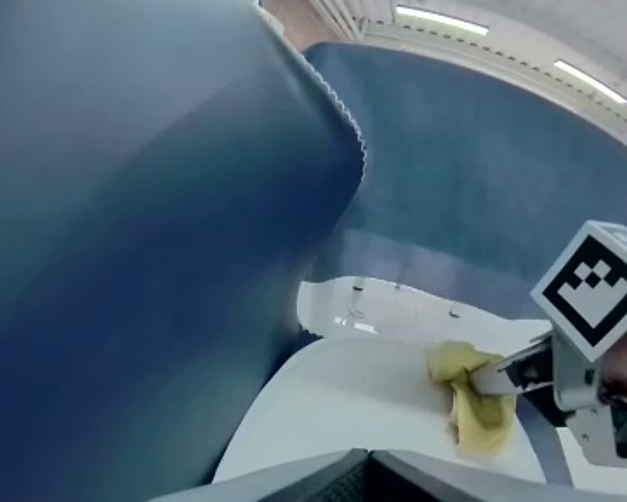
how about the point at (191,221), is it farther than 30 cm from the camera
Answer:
nope
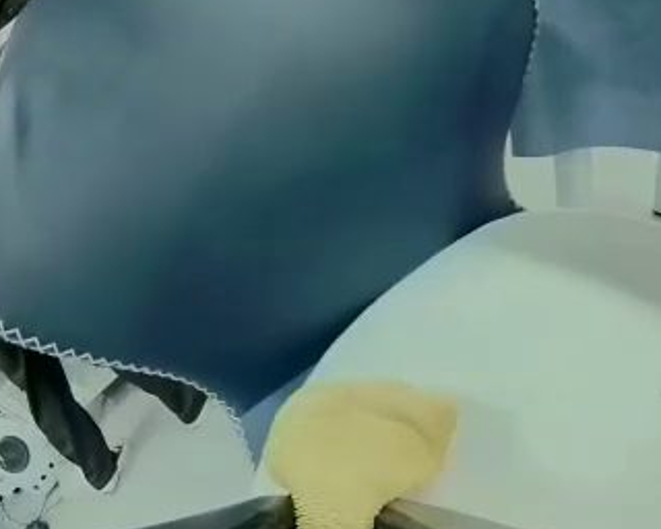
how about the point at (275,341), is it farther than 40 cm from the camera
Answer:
nope
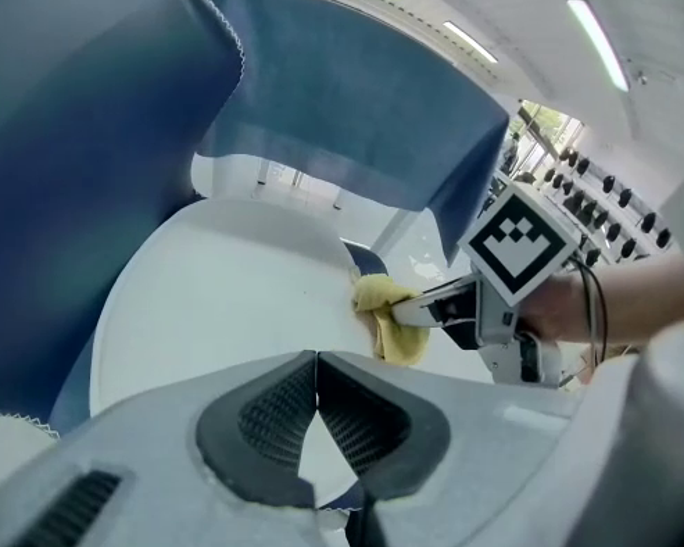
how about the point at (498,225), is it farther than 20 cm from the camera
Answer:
nope
